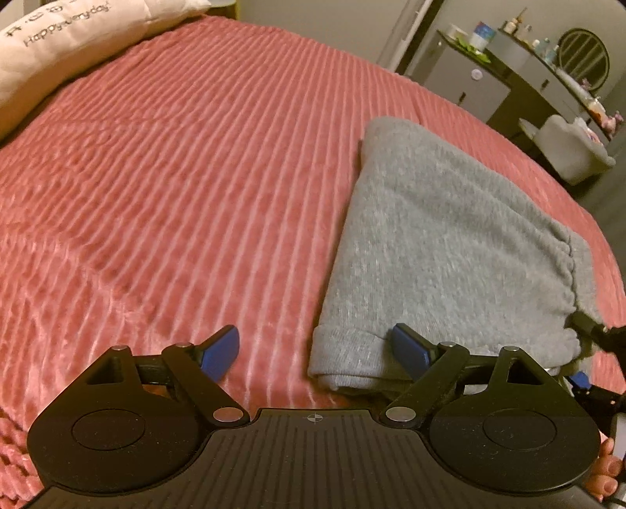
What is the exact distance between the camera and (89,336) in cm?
15.6

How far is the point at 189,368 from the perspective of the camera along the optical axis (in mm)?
81

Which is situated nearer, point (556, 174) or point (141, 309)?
point (141, 309)

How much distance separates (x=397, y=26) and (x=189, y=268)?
2068mm

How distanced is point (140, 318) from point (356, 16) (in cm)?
216.1

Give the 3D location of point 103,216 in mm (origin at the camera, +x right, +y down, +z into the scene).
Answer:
(-184, -40, 200)

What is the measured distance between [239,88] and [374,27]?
1.84 metres

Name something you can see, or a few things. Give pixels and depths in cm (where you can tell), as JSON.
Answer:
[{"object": "pink ribbed bedspread", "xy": [176, 176], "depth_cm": 24.2}, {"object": "white pillow", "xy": [59, 43]}, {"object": "white chair", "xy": [571, 153]}, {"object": "grey dresser", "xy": [470, 78], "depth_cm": 118.9}]

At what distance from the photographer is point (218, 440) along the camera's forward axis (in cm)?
5.3

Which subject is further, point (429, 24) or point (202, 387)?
point (429, 24)

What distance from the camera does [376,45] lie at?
1.59 metres

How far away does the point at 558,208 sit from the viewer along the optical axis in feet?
1.81

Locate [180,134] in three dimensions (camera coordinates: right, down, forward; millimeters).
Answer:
(-148, -138, 268)

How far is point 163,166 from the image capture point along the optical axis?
0.24 metres

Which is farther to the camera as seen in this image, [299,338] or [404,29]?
[404,29]

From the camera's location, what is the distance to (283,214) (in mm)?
254

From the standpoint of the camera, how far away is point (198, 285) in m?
0.20

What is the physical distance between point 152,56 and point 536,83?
1783 mm
